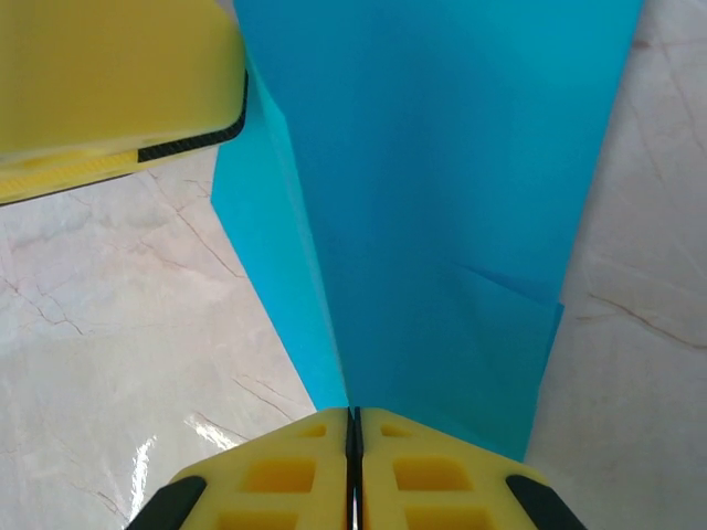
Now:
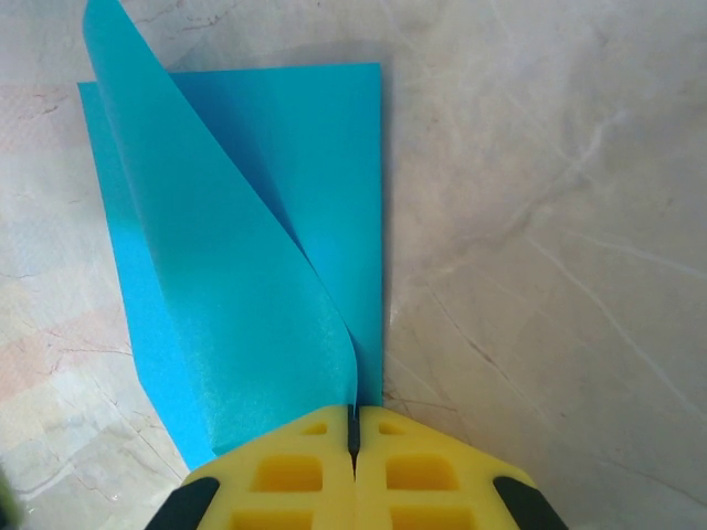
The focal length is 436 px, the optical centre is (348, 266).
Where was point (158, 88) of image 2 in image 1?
out of view
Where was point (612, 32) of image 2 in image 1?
out of view
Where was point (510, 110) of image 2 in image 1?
out of view
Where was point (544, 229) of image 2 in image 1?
out of view
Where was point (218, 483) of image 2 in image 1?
on the gripper
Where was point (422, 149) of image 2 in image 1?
out of view
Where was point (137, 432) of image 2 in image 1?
[177, 211]
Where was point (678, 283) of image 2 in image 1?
out of view
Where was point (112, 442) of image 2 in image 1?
[124, 239]
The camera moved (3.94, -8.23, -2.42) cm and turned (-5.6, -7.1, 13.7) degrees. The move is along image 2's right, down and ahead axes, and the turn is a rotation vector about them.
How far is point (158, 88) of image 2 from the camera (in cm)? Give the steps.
Match in image 1: out of view, so can't triangulate
Estimated depth ≈ 8.3 cm
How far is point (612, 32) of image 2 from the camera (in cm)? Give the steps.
Match in image 1: out of view, so can't triangulate
Estimated depth ≈ 5.0 cm
